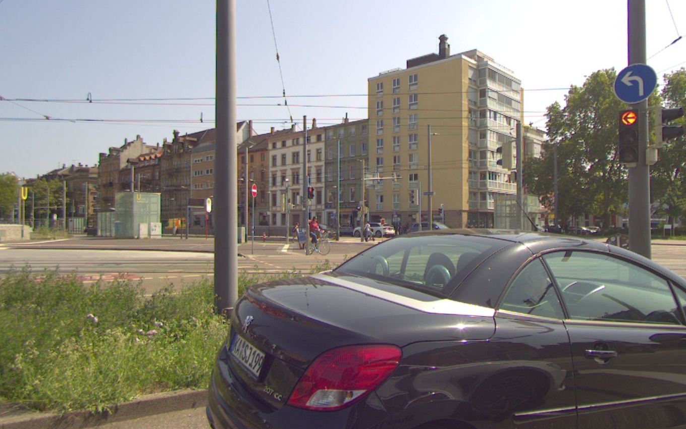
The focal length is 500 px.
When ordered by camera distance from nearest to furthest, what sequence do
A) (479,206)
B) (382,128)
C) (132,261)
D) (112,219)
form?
(132,261) < (112,219) < (479,206) < (382,128)

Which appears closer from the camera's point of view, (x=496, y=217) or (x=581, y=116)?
(x=496, y=217)

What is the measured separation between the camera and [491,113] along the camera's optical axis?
231ft

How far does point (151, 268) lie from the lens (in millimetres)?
15050

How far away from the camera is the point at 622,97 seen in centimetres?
809

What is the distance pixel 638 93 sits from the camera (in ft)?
26.1

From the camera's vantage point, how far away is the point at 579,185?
214ft

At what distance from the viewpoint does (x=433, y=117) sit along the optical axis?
223 ft

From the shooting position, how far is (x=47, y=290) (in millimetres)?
5605

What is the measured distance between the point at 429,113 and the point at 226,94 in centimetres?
6485

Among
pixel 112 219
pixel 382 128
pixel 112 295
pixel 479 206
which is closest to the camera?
pixel 112 295

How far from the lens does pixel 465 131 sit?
6677cm

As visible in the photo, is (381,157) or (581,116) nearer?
(581,116)

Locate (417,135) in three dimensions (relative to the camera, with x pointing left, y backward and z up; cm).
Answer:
(-1032, -6967, 1061)

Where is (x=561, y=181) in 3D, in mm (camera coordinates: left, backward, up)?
(-27446, -63538, 3934)

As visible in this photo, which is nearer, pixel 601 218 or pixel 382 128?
pixel 601 218

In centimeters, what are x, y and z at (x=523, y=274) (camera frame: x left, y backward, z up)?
(-106, -295, -34)

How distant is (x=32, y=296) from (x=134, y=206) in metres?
42.8

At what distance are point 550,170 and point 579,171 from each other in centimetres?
632

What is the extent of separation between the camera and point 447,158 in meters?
66.5

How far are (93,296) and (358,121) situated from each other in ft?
238

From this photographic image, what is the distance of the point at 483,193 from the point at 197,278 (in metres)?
64.1

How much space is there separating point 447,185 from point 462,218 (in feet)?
15.2
